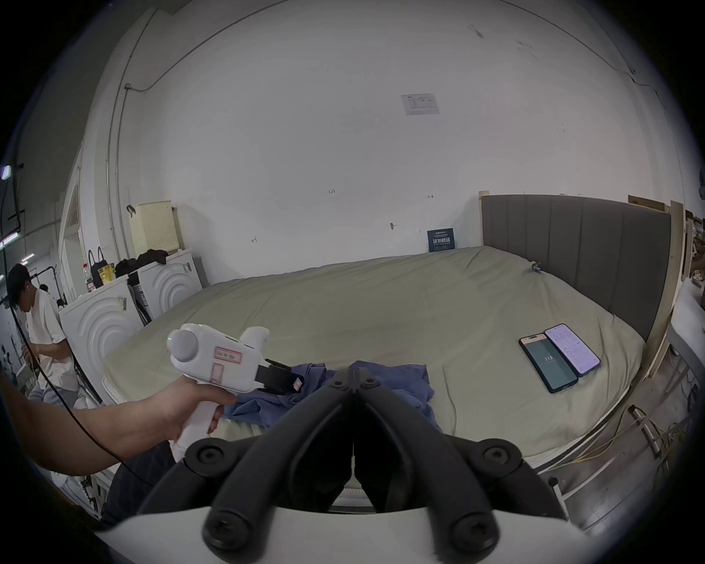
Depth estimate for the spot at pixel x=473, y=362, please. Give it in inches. Roughly 14.1 inches.
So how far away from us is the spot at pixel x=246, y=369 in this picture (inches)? Roughly 9.1 inches.
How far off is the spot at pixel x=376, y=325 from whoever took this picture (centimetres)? Roughly 55.7 centimetres.
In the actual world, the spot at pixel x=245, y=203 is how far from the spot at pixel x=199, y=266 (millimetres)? Roughly 760 millimetres.
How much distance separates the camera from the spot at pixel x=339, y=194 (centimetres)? Roughly 124.2 centimetres.
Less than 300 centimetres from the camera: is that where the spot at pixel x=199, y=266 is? Yes.
